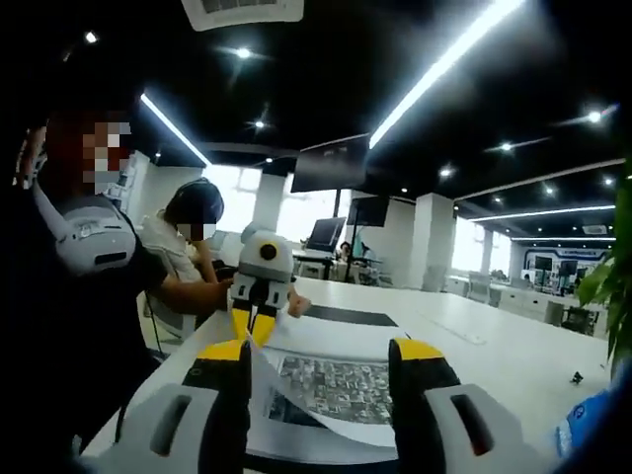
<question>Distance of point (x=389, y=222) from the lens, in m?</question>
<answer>5.05</answer>
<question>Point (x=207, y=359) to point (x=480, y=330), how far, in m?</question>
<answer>0.66</answer>
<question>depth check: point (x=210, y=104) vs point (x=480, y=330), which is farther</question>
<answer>point (x=210, y=104)</answer>
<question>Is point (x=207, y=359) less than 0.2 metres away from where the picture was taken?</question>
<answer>yes</answer>
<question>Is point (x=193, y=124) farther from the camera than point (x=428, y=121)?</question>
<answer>yes</answer>
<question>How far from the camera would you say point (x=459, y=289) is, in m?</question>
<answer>2.73</answer>
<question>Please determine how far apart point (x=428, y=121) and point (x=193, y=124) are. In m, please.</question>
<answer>4.20</answer>
